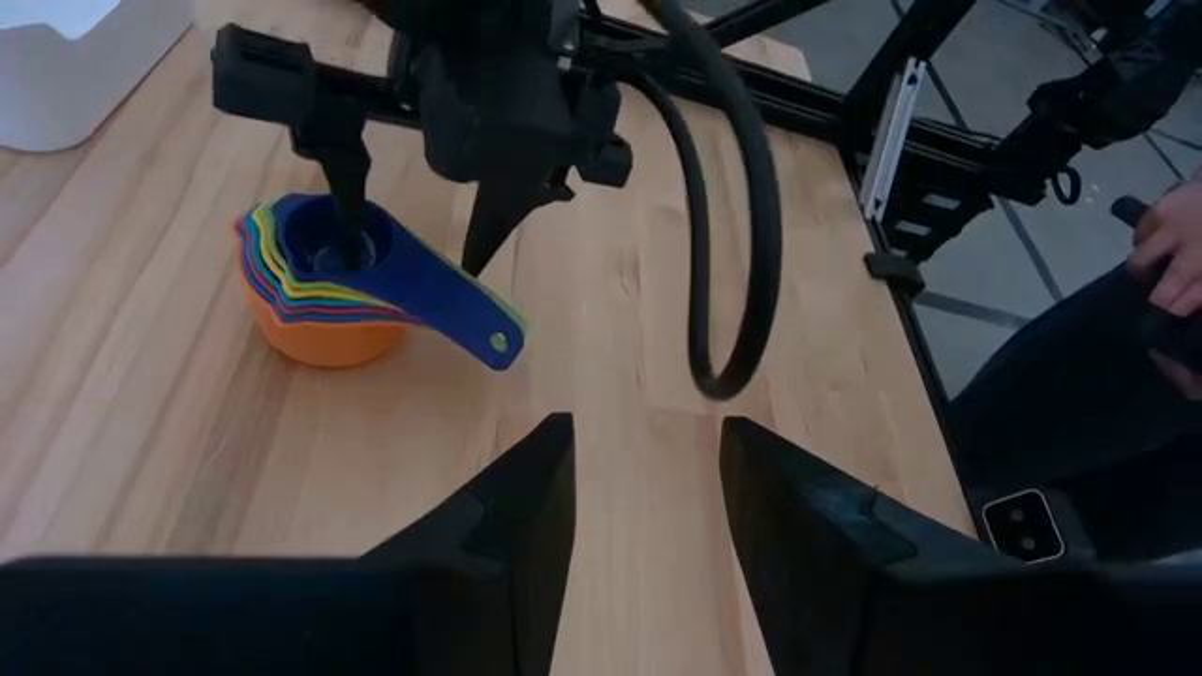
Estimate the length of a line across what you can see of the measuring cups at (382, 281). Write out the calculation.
Physical size ≈ 11.2 cm
Edge pixels: (242, 278), (480, 284)
Size in pixels = sqrt((480 - 242)^2 + (284 - 278)^2) = 238 px
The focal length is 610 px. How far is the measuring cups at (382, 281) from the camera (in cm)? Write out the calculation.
Depth = focal length * physical size / size in pixels = 610 * 11.2 / 238 = 28.7 cm
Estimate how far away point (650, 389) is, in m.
0.39
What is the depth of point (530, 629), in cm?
6.8
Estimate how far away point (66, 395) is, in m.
0.28
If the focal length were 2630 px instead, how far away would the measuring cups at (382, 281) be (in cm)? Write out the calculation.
Depth = focal length * physical size / size in pixels = 2630 * 11.2 / 238 = 123.8 cm
